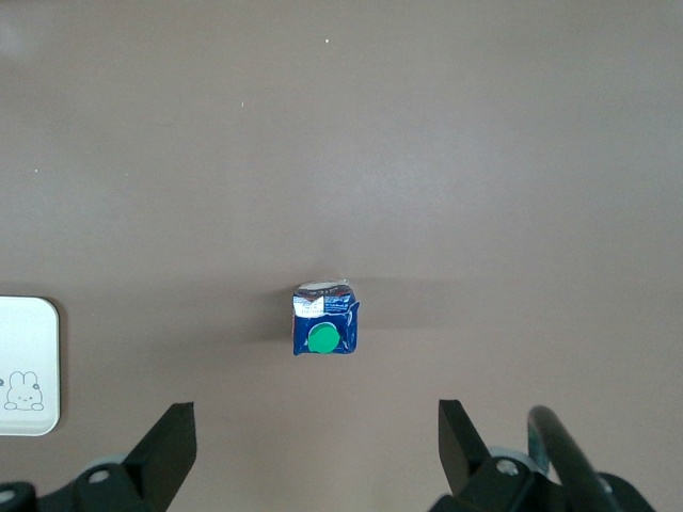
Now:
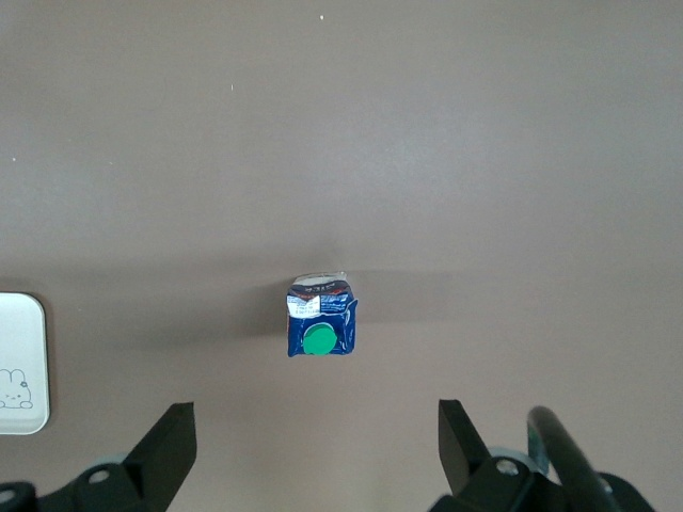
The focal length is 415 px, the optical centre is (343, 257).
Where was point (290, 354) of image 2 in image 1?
[296, 352]
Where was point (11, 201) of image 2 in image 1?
[31, 209]
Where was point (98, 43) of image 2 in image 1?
[119, 63]
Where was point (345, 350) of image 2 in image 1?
[347, 349]
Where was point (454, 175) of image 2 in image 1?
[451, 187]
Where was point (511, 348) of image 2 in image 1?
[507, 354]
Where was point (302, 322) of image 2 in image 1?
[307, 321]
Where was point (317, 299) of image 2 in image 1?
[321, 299]
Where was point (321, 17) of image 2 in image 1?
[327, 41]
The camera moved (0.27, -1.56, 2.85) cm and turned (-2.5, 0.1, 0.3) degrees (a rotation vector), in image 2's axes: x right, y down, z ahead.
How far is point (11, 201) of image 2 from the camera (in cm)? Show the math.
Same point in image 1: (31, 209)
Lens distortion: small
With the camera's turn undone = (31, 209) rotated by (2.5, -0.1, -0.3) degrees = (28, 192)
Parallax in x = 28 - 11 = 17 px
Pixels from centre = 28 - 343 = -315 px
Depth = (focal length · move right - pixels from centre · move ahead) / parallax = (415 · 0.27 - (-315) · 2.85) / 17 = (112.05 - (-897.75)) / 17 = 1009.8 / 17 = 59.4 cm
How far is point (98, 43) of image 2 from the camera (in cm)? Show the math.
Same point in image 1: (119, 63)
Lens distortion: small
With the camera's turn undone = (119, 63) rotated by (2.5, -0.1, -0.3) degrees = (112, 41)
Parallax in x = 112 - 98 = 14 px
Pixels from centre = 112 - 343 = -231 px
Depth = (focal length · move right - pixels from centre · move ahead) / parallax = (415 · 0.27 - (-231) · 2.85) / 14 = (112.05 - (-658.35)) / 14 = 770.4 / 14 = 55.0 cm
